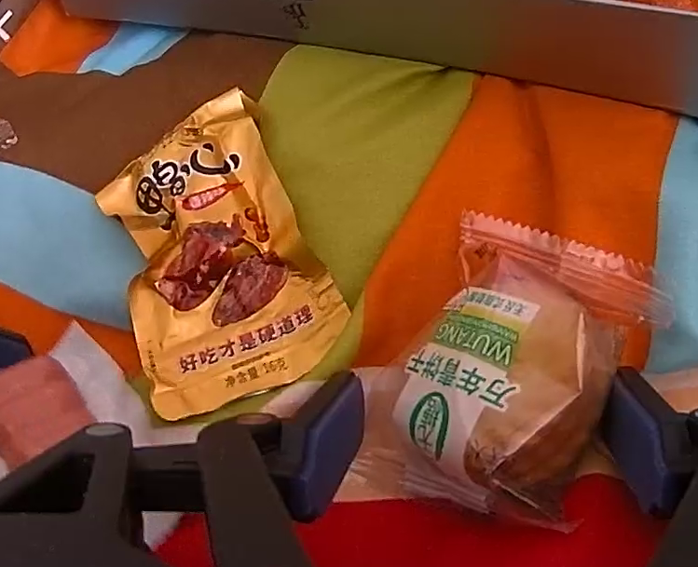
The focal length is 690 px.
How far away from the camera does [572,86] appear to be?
19.4 centimetres

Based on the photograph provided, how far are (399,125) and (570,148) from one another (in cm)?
5.5

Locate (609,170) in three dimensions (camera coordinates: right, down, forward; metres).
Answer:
(0.068, -0.029, 0.171)

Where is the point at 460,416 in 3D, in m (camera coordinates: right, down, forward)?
(0.020, 0.025, 0.126)

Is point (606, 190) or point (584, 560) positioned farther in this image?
point (606, 190)

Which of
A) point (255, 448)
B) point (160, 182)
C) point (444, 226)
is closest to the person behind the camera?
point (255, 448)

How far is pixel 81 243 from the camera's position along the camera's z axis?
8.85 inches

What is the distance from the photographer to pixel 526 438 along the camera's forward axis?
11.9 centimetres

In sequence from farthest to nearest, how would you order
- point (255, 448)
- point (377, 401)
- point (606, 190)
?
point (606, 190), point (377, 401), point (255, 448)

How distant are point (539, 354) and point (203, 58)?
19.3 cm

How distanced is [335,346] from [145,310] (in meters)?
0.059

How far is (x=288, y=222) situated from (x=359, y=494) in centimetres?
8.5

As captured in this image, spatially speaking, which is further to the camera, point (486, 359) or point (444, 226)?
point (444, 226)

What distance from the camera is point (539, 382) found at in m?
0.123

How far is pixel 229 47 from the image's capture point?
26.0cm

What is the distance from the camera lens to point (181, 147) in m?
0.220

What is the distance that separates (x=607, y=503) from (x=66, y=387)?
14.4 cm

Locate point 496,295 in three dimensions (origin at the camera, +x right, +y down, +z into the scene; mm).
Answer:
(29, 3, 135)

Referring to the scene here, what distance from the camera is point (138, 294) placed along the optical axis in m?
0.201

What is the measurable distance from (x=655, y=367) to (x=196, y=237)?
0.439 ft

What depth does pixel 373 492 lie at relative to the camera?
0.508 ft

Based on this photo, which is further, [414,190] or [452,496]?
[414,190]

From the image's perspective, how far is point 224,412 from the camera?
7.24 inches
